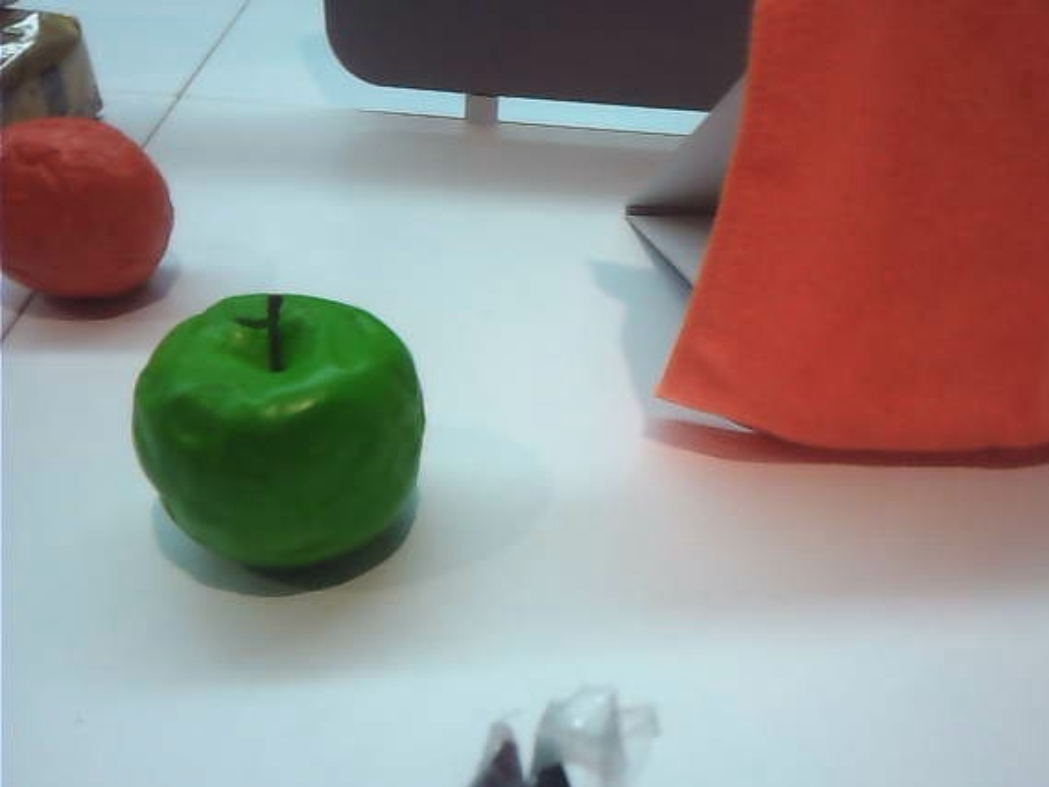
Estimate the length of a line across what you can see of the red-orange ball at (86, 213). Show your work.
Physical span ~ 6.9 cm
Endpoints: (86, 118), (86, 295)
Apparent span = 295 - 118 = 177 px
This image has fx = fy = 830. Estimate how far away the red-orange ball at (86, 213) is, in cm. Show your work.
Distance = focal length * physical span / apparent span = 830 * 6.9 / 177 = 32.4 cm
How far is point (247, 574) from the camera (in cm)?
25.8
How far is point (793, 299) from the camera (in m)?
0.285
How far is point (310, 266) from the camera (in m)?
0.410
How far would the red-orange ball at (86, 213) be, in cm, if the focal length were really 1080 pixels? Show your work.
Distance = focal length * physical span / apparent span = 1080 * 6.9 / 177 = 42.1 cm
